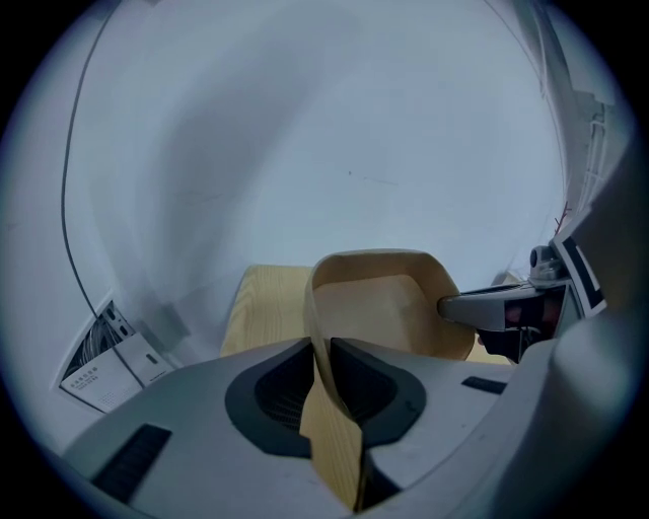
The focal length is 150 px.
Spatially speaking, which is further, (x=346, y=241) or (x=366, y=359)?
(x=346, y=241)

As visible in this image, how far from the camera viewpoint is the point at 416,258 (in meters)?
0.16

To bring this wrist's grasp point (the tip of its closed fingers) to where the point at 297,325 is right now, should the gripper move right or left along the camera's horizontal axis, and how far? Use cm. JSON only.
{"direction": "left", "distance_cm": 5.3}

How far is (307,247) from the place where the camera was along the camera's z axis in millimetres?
368

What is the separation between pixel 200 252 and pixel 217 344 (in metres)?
0.43

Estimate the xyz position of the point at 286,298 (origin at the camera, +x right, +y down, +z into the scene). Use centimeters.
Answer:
(-7.5, 7.7, 29.5)

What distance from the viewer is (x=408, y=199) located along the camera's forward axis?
344mm

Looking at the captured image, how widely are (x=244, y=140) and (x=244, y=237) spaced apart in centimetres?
20.3

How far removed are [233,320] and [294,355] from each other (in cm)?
20.7

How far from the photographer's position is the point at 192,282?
35.1 cm

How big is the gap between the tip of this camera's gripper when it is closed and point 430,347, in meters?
0.13

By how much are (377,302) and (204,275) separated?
42.6 centimetres

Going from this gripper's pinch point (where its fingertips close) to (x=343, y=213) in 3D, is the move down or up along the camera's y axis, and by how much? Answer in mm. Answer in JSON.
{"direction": "up", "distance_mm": 159}

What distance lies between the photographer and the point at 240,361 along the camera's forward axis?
0.06 m

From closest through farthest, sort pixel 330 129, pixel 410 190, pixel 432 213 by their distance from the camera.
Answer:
pixel 330 129
pixel 410 190
pixel 432 213

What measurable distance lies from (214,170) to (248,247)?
18.3 centimetres

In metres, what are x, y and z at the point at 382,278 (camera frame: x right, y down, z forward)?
(0.064, 0.020, 0.160)

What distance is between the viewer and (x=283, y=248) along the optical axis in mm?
357

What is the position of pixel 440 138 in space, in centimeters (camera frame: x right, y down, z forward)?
(29.4, -30.8, 26.9)

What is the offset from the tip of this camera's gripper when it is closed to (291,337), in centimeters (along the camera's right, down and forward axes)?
(-6.0, 7.1, 11.7)

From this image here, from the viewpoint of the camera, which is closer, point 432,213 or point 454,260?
point 432,213

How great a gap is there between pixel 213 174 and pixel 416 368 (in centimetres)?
39.1

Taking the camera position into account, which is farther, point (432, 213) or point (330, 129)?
point (432, 213)

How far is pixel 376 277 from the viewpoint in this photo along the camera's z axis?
0.518ft

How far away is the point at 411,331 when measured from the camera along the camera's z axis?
0.15 meters

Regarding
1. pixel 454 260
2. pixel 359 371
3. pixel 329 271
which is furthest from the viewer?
pixel 454 260

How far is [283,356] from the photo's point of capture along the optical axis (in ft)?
0.24
